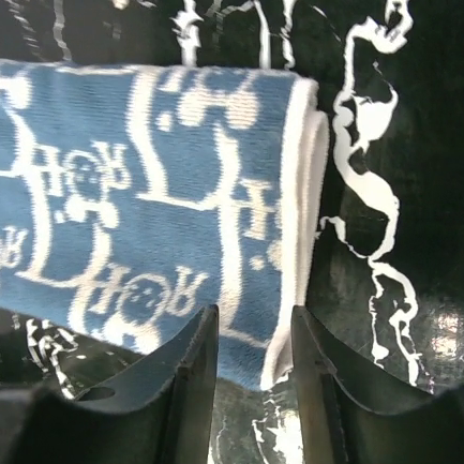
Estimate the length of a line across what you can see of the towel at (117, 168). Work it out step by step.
Real size ≈ 12.1 cm
Opposite edges: (109, 342), (122, 66)
Size in pixels = sqrt((122 - 109)^2 + (342 - 66)^2) = 276 px
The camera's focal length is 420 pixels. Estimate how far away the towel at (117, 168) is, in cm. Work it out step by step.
Distance = focal length * real size / size in pixels = 420 * 12.1 / 276 = 18.4 cm
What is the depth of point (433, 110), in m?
0.15
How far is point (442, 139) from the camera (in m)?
0.15
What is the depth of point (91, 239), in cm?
20.8
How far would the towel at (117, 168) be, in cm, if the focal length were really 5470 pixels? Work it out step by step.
Distance = focal length * real size / size in pixels = 5470 * 12.1 / 276 = 239.8 cm
